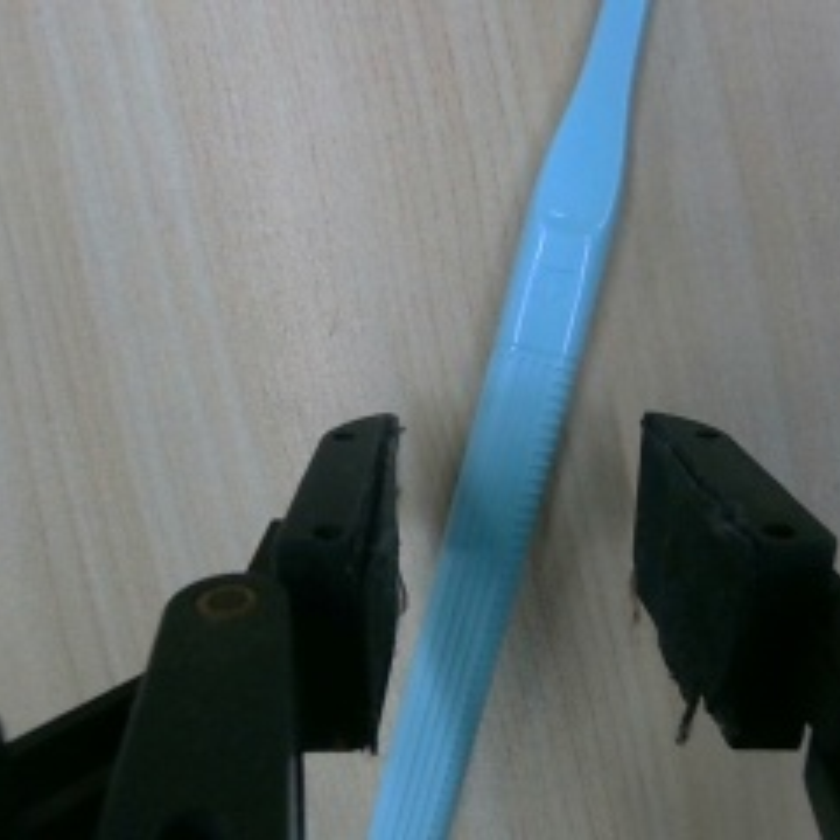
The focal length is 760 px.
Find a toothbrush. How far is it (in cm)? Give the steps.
Position in the image: (579, 183)
Edge pixels: (476, 411), (557, 432)
Span in pixels = √((557 - 476)² + (432 - 411)²) = 84 px
Physical span ≈ 1.2 cm
Distance from the camera = focal length × physical span / span in pixels = 760 × 1.2 / 84 = 10.9 cm
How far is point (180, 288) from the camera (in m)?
0.120
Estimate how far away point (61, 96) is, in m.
0.119
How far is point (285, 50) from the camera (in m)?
0.115
